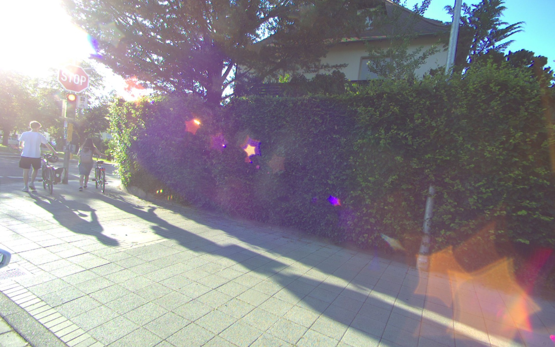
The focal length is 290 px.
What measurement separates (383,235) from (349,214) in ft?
2.40

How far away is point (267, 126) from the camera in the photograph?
20.6 ft

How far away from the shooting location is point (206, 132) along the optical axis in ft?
23.3

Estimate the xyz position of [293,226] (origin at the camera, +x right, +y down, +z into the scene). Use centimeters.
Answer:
(33, 95, 619)

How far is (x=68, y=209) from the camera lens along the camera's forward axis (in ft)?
20.8

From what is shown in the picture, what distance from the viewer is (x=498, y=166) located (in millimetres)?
4241

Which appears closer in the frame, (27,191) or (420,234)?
(420,234)

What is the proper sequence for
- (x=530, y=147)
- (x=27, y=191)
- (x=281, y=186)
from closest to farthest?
(x=530, y=147), (x=281, y=186), (x=27, y=191)

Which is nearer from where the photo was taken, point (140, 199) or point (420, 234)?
point (420, 234)

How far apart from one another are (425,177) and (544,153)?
5.05 feet

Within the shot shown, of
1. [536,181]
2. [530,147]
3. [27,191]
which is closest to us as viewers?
[536,181]

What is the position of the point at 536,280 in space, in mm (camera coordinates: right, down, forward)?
(3734, 1379, 4138)

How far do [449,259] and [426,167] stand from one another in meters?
1.48

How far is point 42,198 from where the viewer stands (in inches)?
286

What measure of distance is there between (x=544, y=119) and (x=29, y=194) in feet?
36.6

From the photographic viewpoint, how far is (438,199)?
182 inches

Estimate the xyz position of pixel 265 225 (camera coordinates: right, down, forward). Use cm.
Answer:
(-31, 98, 652)

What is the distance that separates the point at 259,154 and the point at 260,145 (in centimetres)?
19

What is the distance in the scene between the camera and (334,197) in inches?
220

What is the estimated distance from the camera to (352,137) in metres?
5.29

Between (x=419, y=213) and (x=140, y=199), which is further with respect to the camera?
(x=140, y=199)

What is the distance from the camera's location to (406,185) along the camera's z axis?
193 inches

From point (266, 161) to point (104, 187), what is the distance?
18.5 ft
